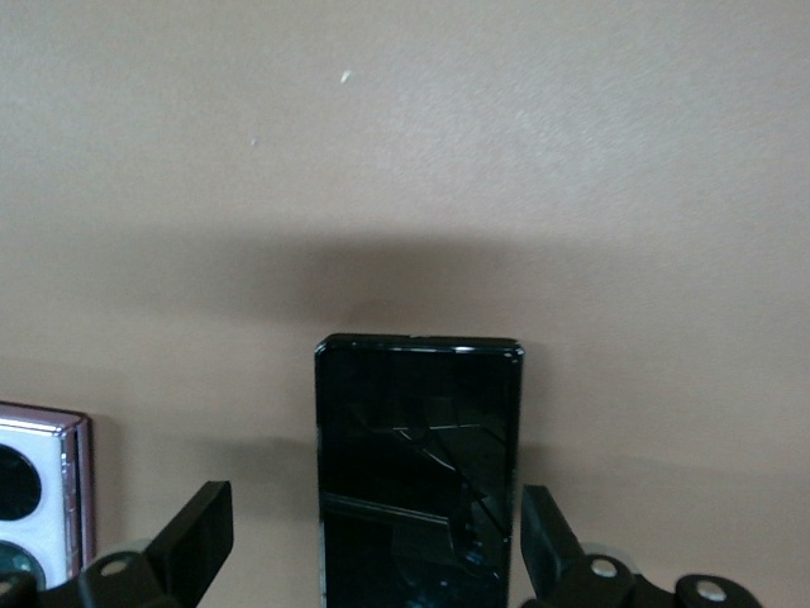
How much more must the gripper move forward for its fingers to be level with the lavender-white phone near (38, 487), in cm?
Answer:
That'd be 1.5 centimeters.
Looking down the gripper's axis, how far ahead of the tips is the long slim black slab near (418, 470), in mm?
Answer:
6 millimeters more.
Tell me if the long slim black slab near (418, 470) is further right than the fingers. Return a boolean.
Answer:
True
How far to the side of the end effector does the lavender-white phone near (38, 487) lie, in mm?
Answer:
About 127 millimeters to the left.
